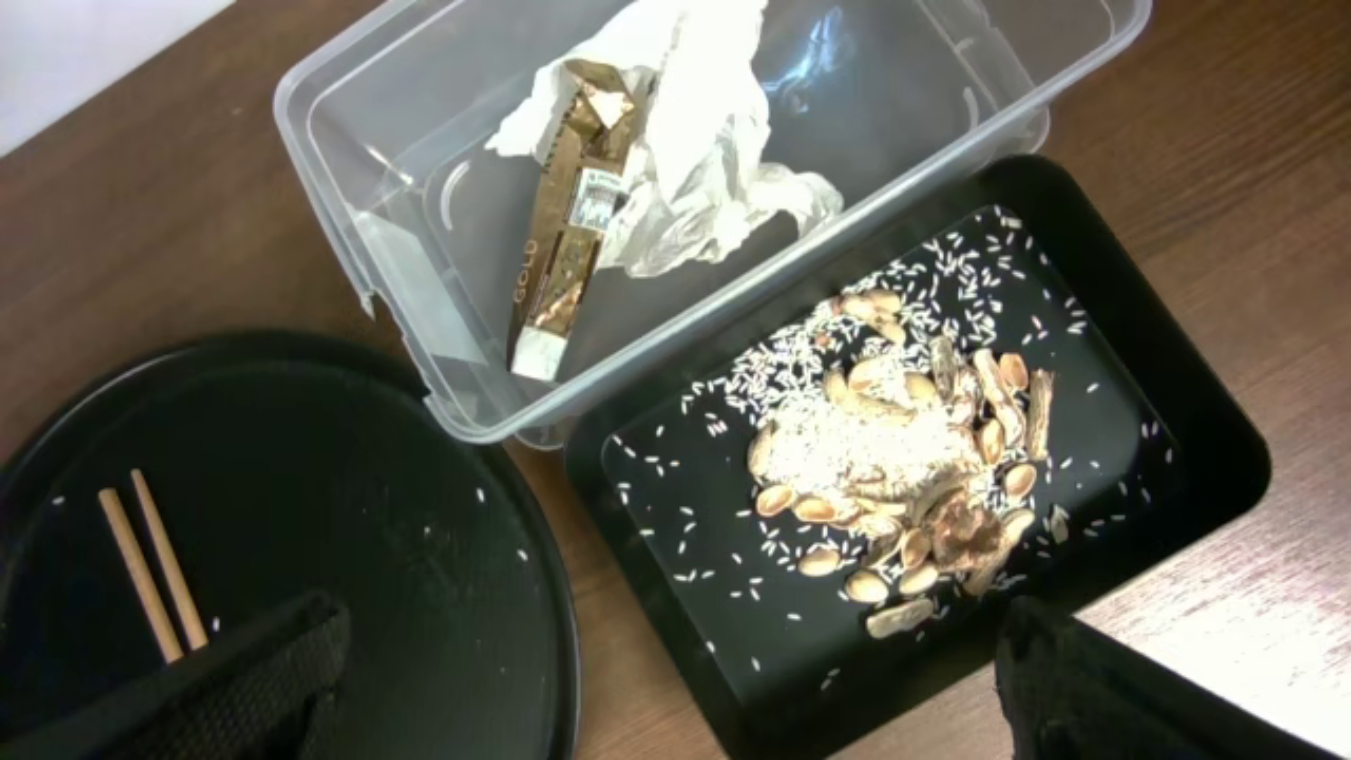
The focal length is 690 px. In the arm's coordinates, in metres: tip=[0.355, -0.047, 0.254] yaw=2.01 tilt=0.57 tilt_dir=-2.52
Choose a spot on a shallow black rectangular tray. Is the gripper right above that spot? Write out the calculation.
Shallow black rectangular tray: at (798, 685)
Going straight down, the gripper lands at: (729, 513)
Error right in the picture ≈ 0.035 m
Error up in the picture ≈ -0.084 m
Picture right, in the arm's axes = (cos(yaw), sin(yaw)) = (cos(2.01), sin(2.01)) = (-0.425, 0.905)
Picture up, in the arm's axes = (-sin(yaw), cos(yaw)) = (-0.905, -0.425)
Move = error right × picture right + error up × picture up = 0.035 × (-0.425, 0.905) + (-0.084) × (-0.905, -0.425) = (0.061, 0.067) m
Target = tip + move = (0.355, -0.047) + (0.061, 0.067) = (0.416, 0.020) m
Distance to move = √(0.061² + 0.067²) = 0.091 m
Lined up (within 0.02 m)? 0.091 ≥ 0.02, so no
